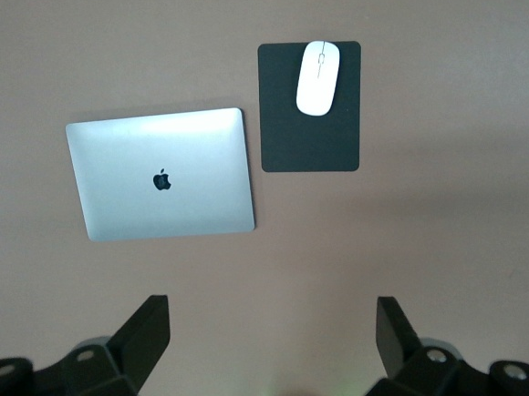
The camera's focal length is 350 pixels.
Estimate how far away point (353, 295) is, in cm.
64.3
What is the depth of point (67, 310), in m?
0.673
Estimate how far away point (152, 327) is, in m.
0.135
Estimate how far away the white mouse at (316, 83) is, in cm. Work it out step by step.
Physical size ≈ 11.5 cm
Endpoints: (311, 115), (324, 40)
Apparent size = √((324 - 311)² + (115 - 40)²) = 76 px
Depth = focal length × physical size / apparent size = 350 × 11.5 / 76 = 53.0 cm
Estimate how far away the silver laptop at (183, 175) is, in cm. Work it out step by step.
Physical size ≈ 30.4 cm
Endpoints: (77, 185), (247, 169)
Apparent size = √((247 - 77)² + (185 - 169)²) = 171 px
Depth = focal length × physical size / apparent size = 350 × 30.4 / 171 = 62.2 cm
